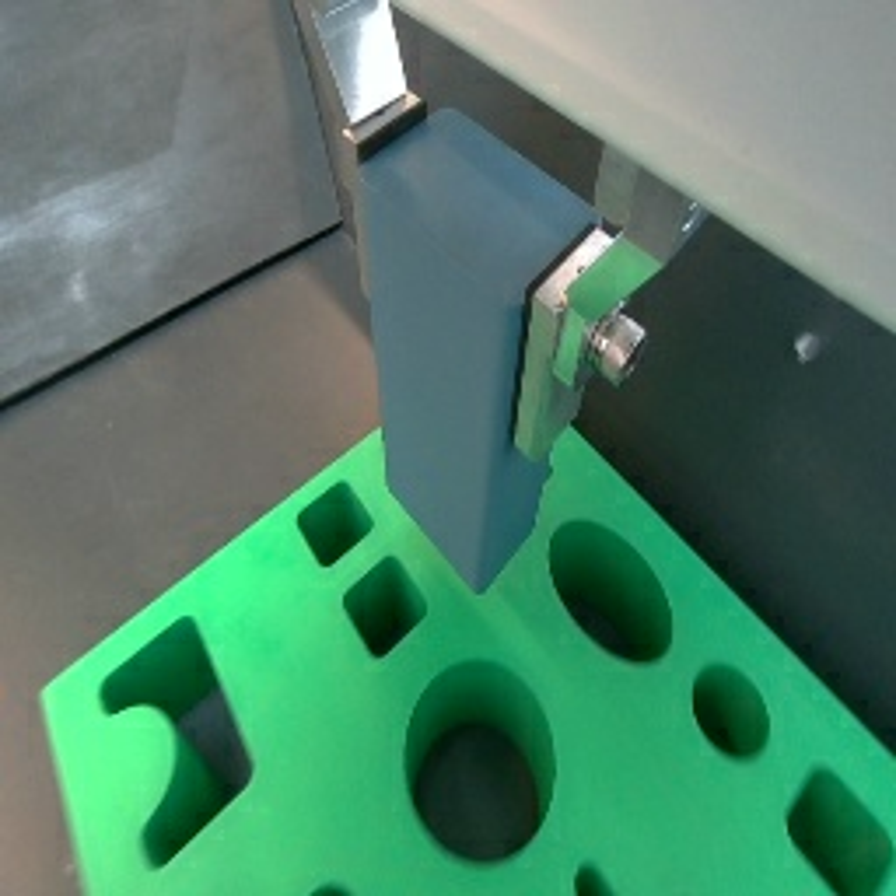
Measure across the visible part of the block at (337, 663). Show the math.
Actual size ≈ 27.6 cm
Endpoints: (78, 663), (799, 663)
Apparent size = 799 − 78 = 721 px
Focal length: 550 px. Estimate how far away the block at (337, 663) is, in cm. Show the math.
Depth = focal length × actual size / apparent size = 550 × 27.6 / 721 = 21.1 cm
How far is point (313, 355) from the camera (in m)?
0.366
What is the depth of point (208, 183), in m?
0.398
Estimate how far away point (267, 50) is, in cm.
41.5
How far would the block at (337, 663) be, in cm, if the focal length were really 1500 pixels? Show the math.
Depth = focal length × actual size / apparent size = 1500 × 27.6 / 721 = 57.4 cm
